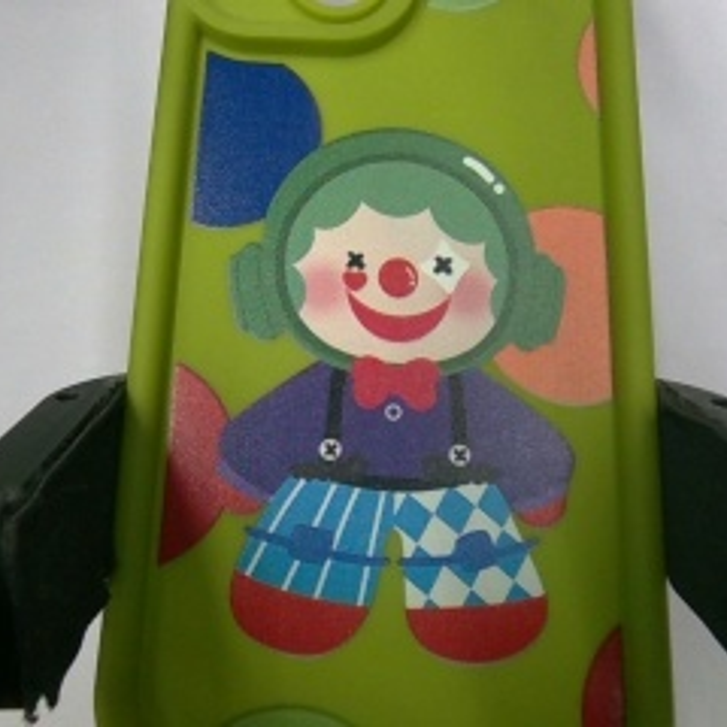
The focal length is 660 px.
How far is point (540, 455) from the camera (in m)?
0.081
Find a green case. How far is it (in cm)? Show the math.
Pixel: (392, 504)
Edges: (131, 363), (649, 363)
Size in the image = 649 - 131 = 518 px
Actual size ~ 6.5 cm
Depth = focal length * actual size / size in the image = 660 * 6.5 / 518 = 8.3 cm
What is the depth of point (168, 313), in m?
0.085
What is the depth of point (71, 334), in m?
0.172
